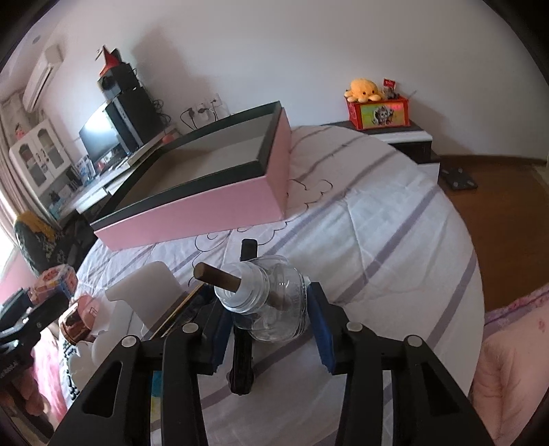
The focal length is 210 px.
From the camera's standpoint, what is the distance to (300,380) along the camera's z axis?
8.9cm

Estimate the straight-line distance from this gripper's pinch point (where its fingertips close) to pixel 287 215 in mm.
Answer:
76

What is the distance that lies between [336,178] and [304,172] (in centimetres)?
3.8

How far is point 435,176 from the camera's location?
0.849 metres

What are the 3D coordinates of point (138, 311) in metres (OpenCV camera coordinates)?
(-0.093, 0.054, 0.121)

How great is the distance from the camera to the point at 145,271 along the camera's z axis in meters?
0.133

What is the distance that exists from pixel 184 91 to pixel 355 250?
1.392 m

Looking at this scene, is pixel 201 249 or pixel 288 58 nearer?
pixel 201 249

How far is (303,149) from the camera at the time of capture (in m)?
0.258

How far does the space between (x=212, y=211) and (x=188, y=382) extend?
0.495ft

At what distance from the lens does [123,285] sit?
0.398ft

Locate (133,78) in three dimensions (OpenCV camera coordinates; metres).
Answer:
(-0.841, -0.961, 0.821)

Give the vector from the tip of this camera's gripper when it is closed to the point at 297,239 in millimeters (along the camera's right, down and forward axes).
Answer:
(20, -33, 29)

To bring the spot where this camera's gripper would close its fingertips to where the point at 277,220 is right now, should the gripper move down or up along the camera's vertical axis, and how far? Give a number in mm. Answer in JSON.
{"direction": "up", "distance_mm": 49}

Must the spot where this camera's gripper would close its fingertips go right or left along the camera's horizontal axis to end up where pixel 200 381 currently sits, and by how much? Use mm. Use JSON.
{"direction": "left", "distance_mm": 44}

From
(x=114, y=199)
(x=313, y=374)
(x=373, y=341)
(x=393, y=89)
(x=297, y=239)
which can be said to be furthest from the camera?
(x=393, y=89)

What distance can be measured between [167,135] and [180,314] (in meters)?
1.177

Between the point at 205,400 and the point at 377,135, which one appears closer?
the point at 205,400

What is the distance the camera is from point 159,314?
5.15 inches

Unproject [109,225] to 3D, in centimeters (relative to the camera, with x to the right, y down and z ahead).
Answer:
(-21.1, -1.3, 21.9)

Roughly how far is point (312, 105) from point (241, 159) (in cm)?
102.3

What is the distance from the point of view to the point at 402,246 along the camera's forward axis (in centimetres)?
12.1

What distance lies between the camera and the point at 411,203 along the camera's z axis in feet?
0.466

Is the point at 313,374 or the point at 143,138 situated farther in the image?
the point at 143,138

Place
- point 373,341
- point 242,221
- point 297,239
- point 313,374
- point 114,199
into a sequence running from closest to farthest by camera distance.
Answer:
point 373,341 < point 313,374 < point 297,239 < point 242,221 < point 114,199

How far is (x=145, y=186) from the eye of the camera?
0.339 meters

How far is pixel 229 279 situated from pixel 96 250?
0.356 m
